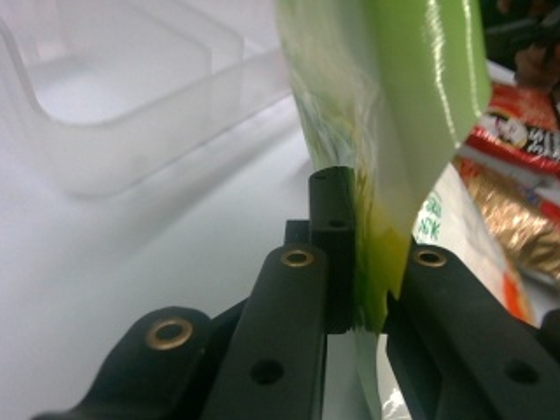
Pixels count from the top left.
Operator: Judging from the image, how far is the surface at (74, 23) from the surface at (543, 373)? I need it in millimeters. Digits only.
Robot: 299
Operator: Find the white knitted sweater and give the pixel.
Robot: Not in the image.
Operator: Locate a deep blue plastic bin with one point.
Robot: No deep blue plastic bin in view.
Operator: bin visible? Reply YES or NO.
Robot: YES.
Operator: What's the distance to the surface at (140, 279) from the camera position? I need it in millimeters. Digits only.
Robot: 175
